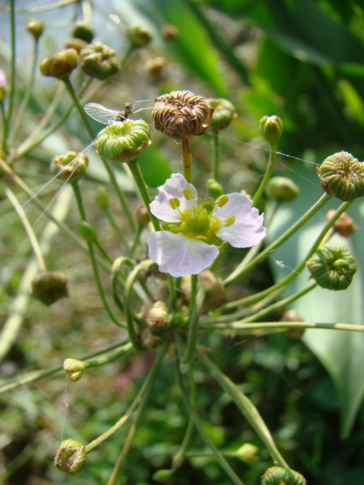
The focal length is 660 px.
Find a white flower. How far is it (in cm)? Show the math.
Location: (199, 227)
Endpoints: (149, 236), (262, 216)
Apparent span = √((262 − 149)² + (236 − 216)²) = 115 px
Physical span ≈ 1.1 cm
Depth = focal length × physical span ÷ apparent span = 660 × 1.1 ÷ 115 = 6.3 cm
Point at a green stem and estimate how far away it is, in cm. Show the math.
Location: (243, 407)
Endpoints: (198, 347), (288, 468)
Apparent span = √((288 − 198)² + (468 − 347)²) = 151 px
Physical span ≈ 1.6 cm
Depth = focal length × physical span ÷ apparent span = 660 × 1.6 ÷ 151 = 7.0 cm
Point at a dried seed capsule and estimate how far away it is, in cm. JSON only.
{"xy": [182, 115], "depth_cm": 6.0}
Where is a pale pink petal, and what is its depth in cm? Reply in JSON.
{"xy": [180, 253], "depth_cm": 6.1}
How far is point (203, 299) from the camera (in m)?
0.072
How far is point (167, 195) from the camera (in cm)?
6.4
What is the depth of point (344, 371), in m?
0.084
